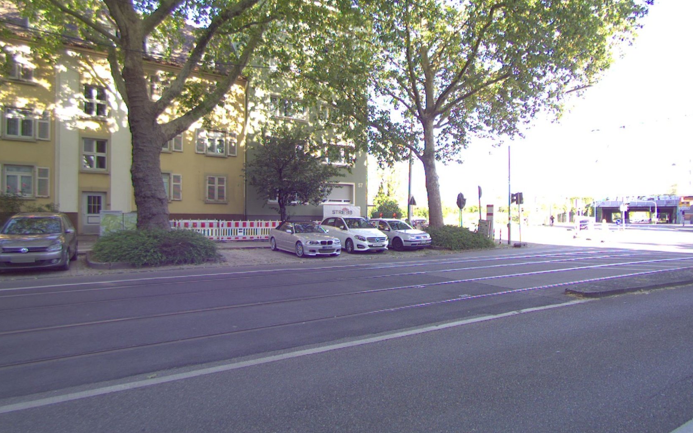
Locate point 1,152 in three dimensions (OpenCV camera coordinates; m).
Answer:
(-17.70, -3.13, 21.13)

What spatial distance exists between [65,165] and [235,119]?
10.1 metres

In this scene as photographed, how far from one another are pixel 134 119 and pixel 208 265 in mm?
5577

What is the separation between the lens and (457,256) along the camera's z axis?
47.5 ft

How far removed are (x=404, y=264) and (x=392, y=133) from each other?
9485 mm

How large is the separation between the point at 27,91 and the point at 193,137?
8498 mm

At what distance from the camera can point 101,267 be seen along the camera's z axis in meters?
11.9

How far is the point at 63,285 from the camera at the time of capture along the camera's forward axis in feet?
26.7

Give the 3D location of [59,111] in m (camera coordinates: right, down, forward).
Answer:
(-15.55, -5.47, 22.30)

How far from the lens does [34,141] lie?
21.9 meters

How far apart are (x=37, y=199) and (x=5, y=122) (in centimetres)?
408

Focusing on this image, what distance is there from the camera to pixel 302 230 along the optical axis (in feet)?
54.4

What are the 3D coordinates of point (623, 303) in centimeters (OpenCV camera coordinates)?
(469, 142, 696)

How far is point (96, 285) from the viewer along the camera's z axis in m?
8.37

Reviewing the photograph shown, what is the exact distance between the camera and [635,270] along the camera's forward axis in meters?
11.0

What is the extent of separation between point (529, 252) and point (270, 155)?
1579 centimetres

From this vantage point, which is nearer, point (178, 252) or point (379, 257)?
point (178, 252)

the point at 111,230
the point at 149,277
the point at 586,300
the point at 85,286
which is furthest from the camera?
the point at 111,230

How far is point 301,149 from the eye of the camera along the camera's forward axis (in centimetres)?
2599

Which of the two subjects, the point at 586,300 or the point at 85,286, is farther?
the point at 85,286

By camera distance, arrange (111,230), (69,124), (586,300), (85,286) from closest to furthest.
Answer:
(586,300) → (85,286) → (111,230) → (69,124)

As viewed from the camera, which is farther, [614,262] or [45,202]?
[45,202]

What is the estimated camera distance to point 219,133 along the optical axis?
27.4 m
